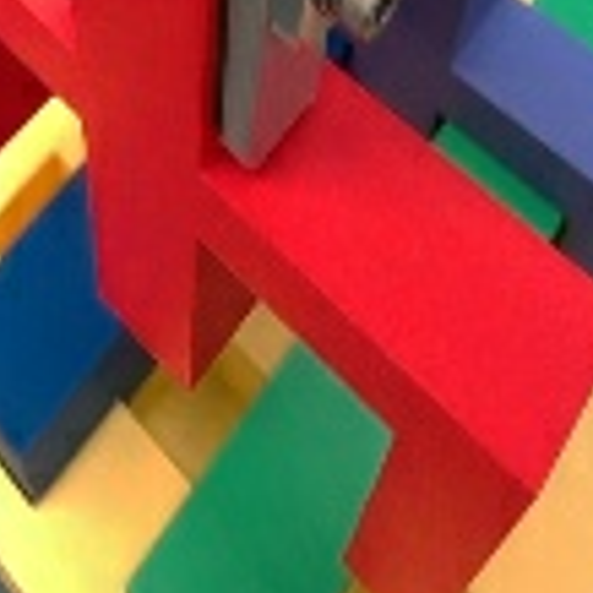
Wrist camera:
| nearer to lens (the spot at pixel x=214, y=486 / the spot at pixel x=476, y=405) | the spot at pixel x=476, y=405 |
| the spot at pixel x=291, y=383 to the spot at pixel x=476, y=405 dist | 8.8 cm |
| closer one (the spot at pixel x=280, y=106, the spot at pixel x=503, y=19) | the spot at pixel x=280, y=106 |
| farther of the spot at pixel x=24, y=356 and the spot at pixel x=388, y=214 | the spot at pixel x=24, y=356 |
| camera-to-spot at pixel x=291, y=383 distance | 22.1 cm |
